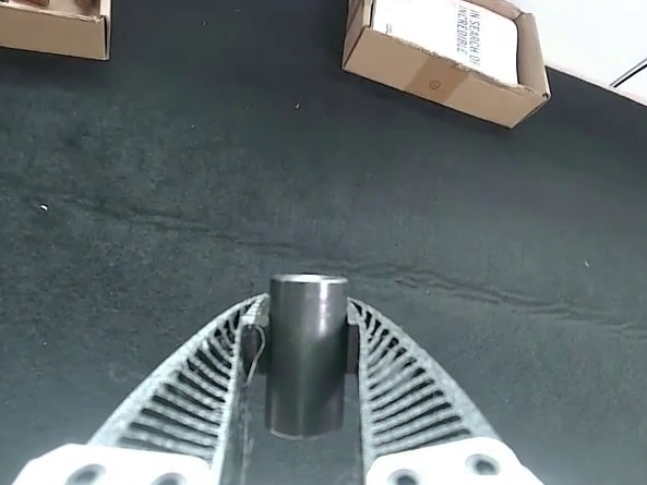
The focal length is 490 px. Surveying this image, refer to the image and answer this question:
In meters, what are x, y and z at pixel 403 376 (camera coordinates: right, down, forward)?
(0.016, 0.027, 0.101)

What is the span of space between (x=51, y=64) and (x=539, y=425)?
17.37 inches

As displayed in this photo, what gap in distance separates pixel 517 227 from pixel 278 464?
0.295m

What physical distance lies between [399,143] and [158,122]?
20.6 cm

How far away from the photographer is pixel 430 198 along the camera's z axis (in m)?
0.430

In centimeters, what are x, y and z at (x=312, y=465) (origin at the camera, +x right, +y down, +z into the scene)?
(-0.7, 13.4, 30.1)

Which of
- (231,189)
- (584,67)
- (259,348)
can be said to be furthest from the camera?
(584,67)

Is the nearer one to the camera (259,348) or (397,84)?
(259,348)

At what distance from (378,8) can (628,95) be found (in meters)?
0.383

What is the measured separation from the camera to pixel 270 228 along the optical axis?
1.181 feet

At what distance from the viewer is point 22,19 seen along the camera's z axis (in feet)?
1.063

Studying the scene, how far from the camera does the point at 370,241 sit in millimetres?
387

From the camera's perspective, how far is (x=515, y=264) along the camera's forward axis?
432mm

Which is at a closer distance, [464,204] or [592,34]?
[464,204]

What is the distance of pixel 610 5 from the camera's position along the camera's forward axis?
511 mm

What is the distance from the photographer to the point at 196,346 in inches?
4.27

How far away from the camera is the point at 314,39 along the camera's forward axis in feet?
1.513

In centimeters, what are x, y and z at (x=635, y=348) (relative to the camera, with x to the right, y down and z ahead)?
(27.3, 9.3, 43.9)

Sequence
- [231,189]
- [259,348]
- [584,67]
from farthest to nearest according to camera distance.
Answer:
[584,67], [231,189], [259,348]

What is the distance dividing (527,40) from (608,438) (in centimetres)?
36.5

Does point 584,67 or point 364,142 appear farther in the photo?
point 584,67

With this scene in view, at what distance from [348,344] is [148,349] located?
20.7 centimetres

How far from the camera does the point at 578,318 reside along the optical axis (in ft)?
1.413
